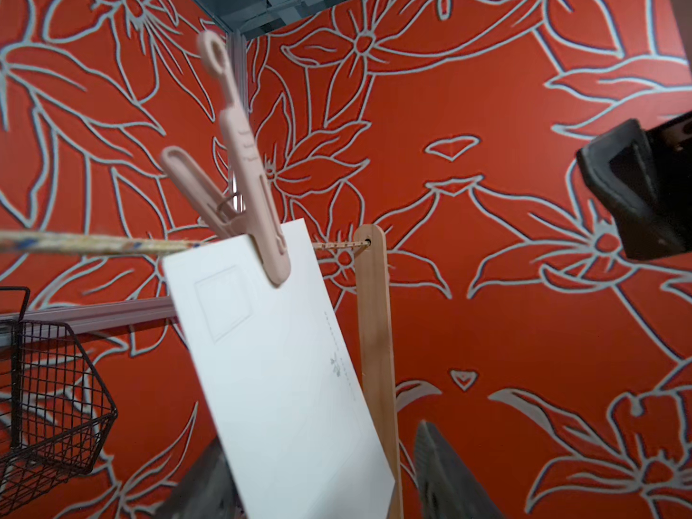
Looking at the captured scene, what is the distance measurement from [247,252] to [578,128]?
0.57 meters

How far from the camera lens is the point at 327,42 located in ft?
2.09

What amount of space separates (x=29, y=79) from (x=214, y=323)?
492 mm

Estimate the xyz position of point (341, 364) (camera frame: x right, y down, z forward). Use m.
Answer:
(-0.002, 0.045, 0.146)

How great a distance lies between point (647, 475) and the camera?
470mm

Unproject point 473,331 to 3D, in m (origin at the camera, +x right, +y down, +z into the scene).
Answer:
(0.209, 0.111, 0.545)

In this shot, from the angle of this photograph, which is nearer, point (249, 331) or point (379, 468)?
point (249, 331)

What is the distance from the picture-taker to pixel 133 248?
0.273ft

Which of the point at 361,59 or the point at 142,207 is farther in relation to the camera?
the point at 361,59

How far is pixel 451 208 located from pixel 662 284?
0.29 meters

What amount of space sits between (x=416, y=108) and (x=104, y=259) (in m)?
0.55

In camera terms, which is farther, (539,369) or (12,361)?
(539,369)

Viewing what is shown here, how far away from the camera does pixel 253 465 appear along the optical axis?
82 millimetres

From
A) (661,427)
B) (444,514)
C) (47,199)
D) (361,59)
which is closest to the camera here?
(444,514)

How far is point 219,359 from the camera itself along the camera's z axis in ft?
0.25

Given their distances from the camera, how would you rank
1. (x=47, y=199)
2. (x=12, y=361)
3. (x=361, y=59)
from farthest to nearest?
1. (x=361, y=59)
2. (x=47, y=199)
3. (x=12, y=361)

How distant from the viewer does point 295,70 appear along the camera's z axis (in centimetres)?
66.4

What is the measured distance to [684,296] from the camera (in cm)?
45.6

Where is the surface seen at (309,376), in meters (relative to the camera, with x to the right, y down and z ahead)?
(-0.014, 0.040, 0.117)

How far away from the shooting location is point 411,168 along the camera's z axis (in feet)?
1.90

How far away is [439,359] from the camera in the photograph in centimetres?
56.3

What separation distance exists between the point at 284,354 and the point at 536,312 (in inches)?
20.29

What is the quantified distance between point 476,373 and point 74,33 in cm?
74.8
